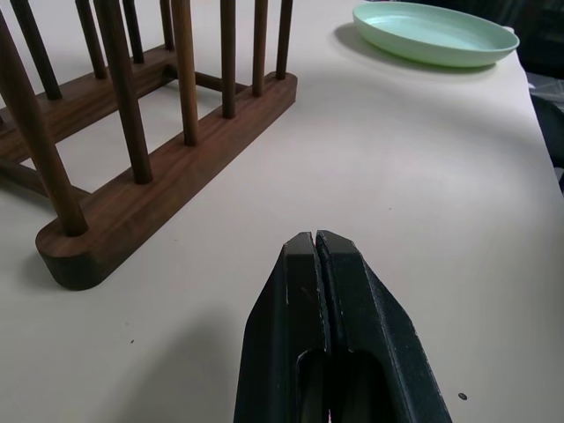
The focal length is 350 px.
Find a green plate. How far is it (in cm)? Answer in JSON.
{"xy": [433, 32], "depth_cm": 45.6}
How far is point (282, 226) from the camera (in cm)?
17.2
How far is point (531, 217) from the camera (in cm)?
20.0
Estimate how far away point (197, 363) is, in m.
0.12
